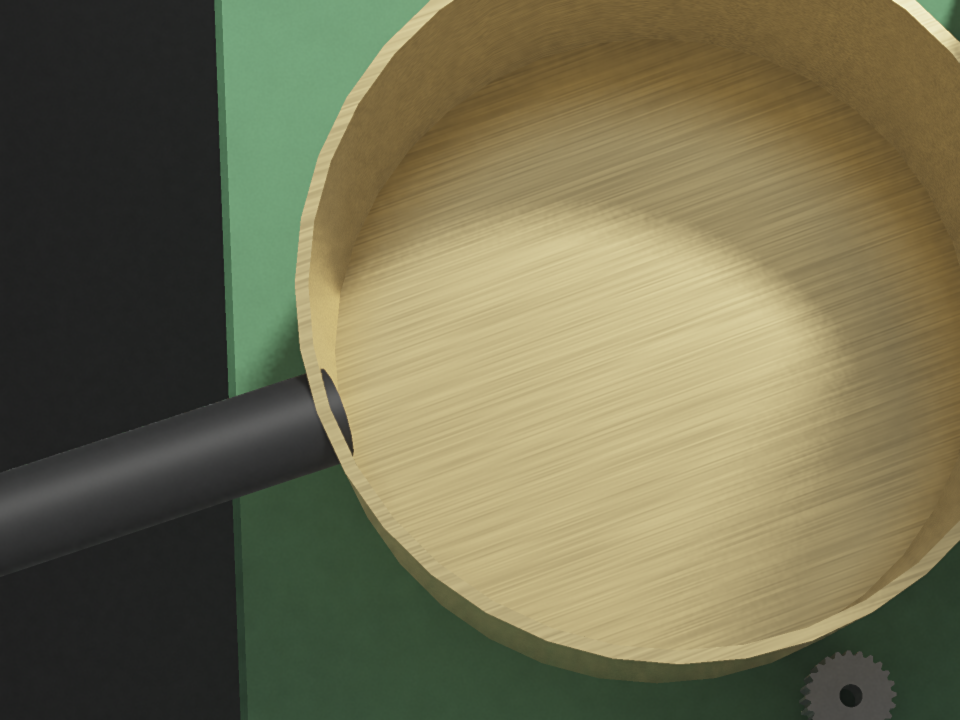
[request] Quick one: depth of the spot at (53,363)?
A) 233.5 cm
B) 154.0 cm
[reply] B) 154.0 cm
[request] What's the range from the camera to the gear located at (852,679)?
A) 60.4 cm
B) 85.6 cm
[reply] B) 85.6 cm
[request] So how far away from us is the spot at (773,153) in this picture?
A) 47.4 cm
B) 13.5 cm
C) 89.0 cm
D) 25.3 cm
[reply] C) 89.0 cm
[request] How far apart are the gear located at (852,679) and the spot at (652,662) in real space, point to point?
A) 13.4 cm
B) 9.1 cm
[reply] B) 9.1 cm
